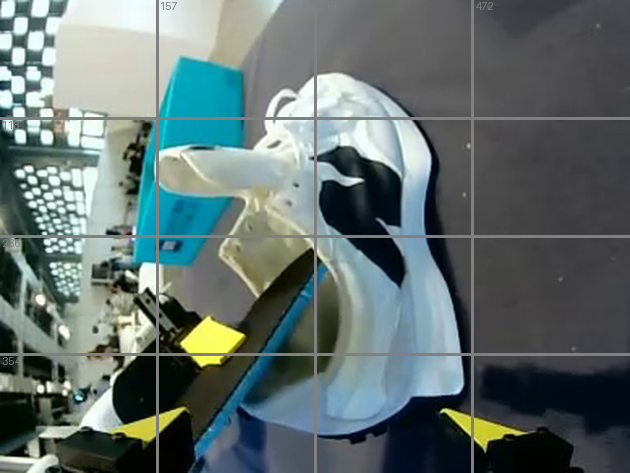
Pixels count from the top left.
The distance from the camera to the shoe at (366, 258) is 7.0in.
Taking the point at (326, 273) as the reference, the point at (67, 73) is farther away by 157.8in.
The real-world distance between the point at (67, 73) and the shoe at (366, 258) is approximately 256.7in.
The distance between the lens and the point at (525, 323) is 6.2in.
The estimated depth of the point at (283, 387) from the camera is 5.9in.
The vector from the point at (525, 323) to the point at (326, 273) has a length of 4.6in.
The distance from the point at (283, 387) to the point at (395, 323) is 2.6in.
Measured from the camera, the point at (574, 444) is 4.5in away.
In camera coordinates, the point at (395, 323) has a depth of 6.6in.
